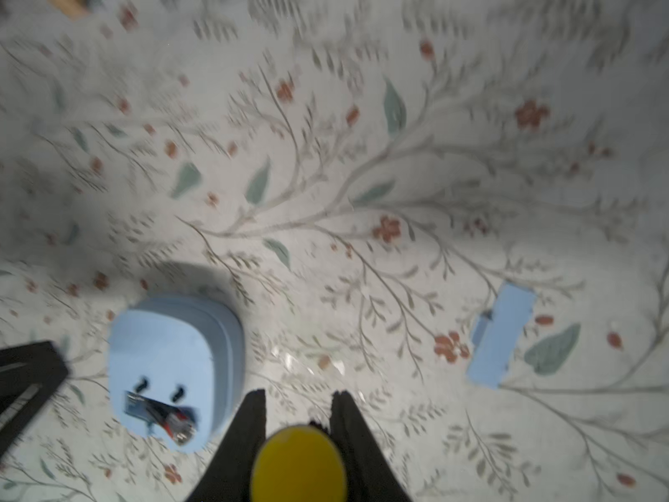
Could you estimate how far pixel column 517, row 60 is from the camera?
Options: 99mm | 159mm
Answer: 159mm
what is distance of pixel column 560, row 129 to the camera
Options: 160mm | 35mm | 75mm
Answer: 160mm
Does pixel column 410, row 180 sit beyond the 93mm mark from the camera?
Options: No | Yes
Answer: Yes
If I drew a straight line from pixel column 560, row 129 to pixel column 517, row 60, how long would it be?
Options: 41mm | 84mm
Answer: 41mm
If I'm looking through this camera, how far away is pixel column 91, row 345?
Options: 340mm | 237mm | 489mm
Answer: 237mm
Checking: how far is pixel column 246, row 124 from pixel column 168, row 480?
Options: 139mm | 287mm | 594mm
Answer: 287mm
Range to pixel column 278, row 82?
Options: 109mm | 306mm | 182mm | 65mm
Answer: 182mm
